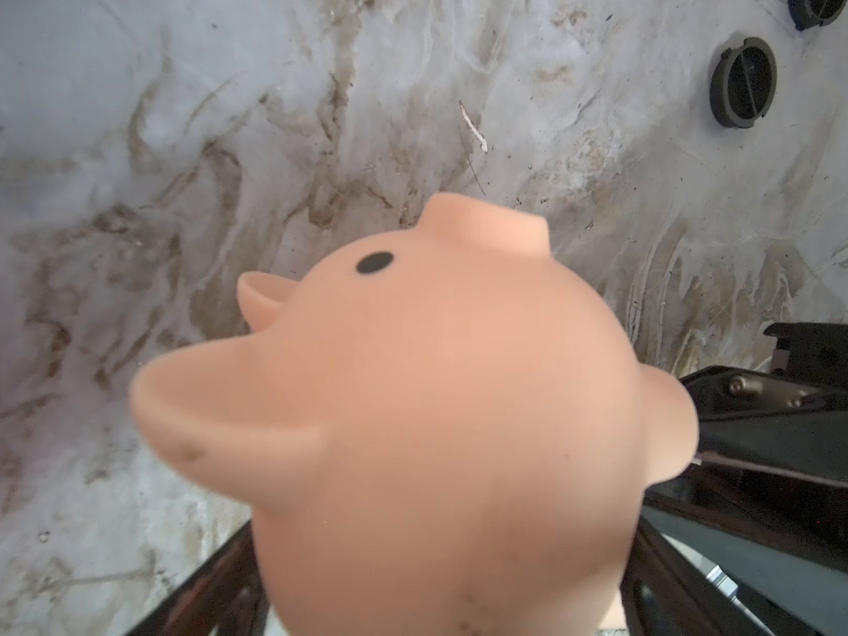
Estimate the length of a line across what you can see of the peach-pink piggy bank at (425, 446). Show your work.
Real size ≈ 8.2 cm
Edge pixels: (264, 580), (602, 300)
Size in the image = √((602 - 264)² + (580 - 300)²) = 439 px
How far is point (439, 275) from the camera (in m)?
0.065
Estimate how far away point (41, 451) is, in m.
0.116
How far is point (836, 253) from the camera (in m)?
0.230
